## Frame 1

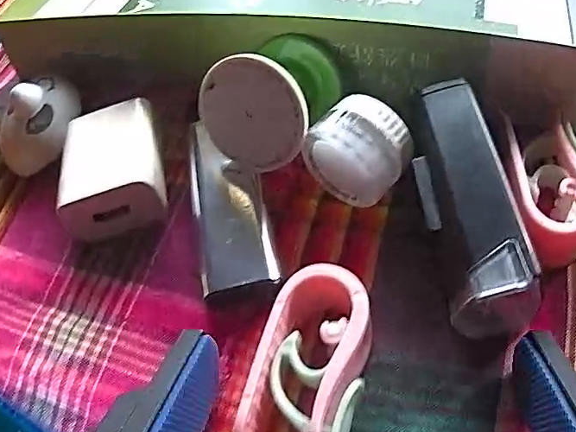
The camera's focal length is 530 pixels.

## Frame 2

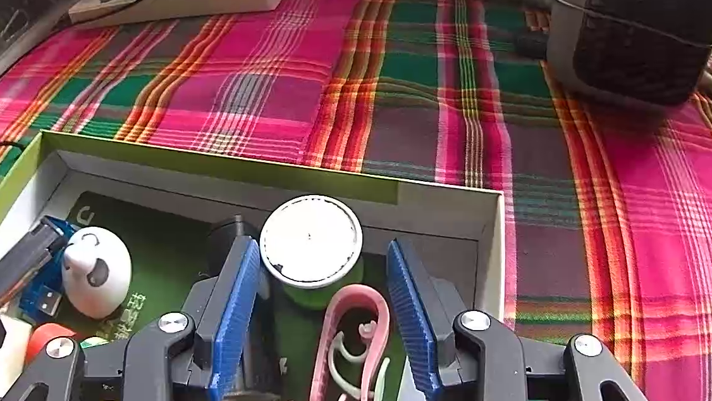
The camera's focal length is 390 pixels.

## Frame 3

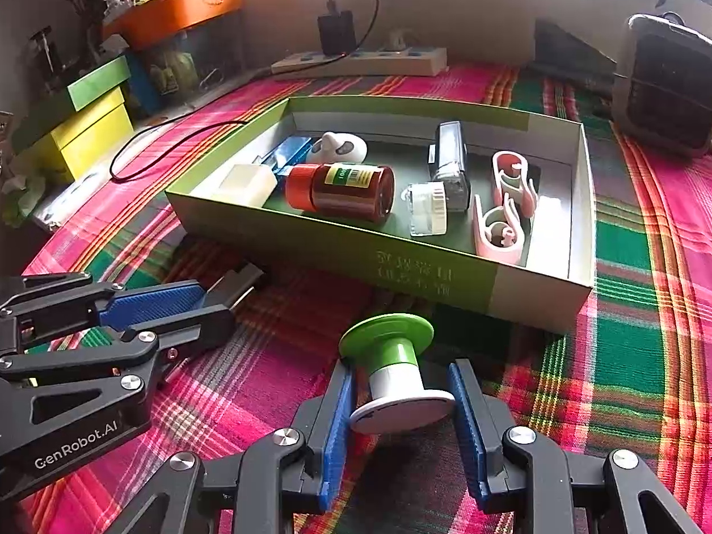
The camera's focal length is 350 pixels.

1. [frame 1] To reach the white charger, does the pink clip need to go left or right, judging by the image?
left
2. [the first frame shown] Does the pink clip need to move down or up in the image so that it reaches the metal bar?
up
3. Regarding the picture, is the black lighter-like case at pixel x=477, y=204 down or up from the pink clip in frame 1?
up
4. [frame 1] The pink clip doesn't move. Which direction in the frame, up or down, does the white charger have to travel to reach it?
down
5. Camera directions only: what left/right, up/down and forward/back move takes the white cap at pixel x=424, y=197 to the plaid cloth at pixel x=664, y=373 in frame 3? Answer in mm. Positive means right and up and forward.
[108, -84, -48]
